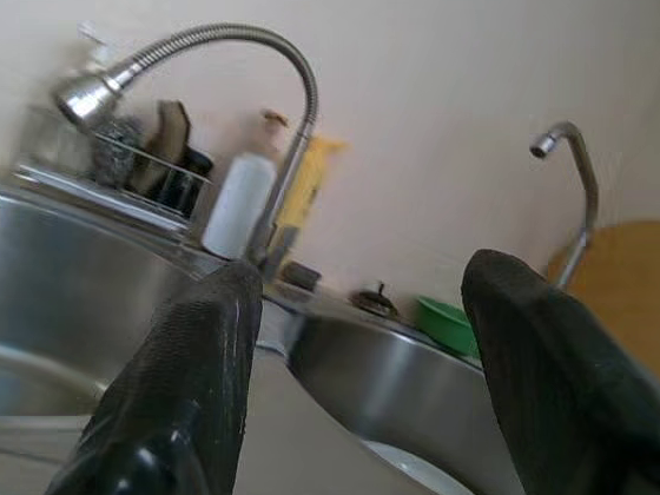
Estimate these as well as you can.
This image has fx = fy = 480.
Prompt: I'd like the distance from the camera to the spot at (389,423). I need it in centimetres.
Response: 62.1 centimetres

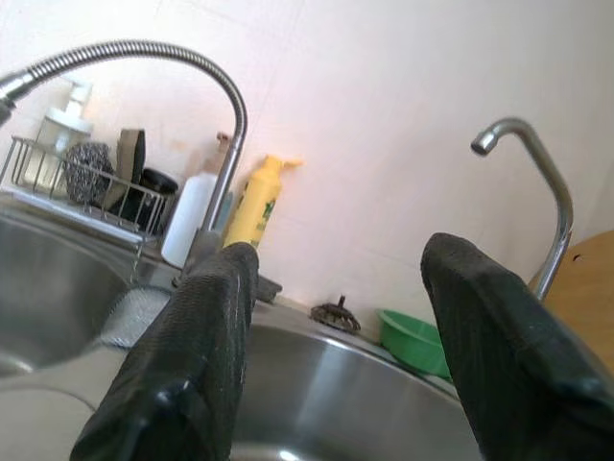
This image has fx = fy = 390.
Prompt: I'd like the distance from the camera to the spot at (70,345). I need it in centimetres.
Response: 45.3 centimetres

